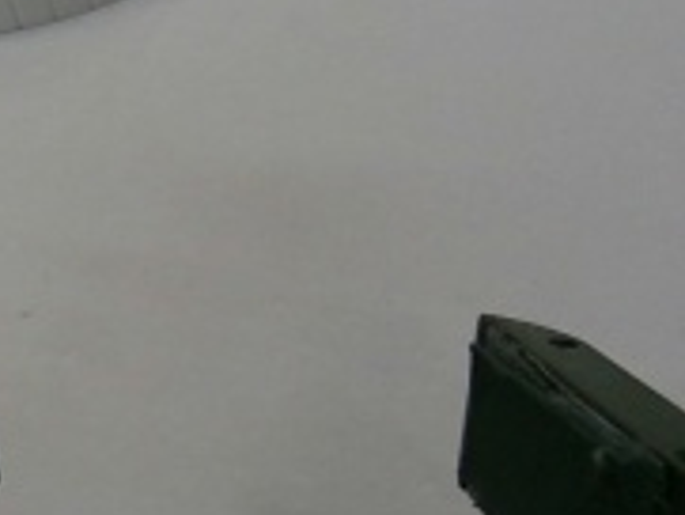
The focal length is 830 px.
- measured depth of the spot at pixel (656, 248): 178 mm
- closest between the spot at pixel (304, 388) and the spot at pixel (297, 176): the spot at pixel (304, 388)
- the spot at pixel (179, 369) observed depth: 157 mm
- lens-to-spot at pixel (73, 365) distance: 156 mm
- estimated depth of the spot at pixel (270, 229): 178 mm
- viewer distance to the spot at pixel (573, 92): 202 mm
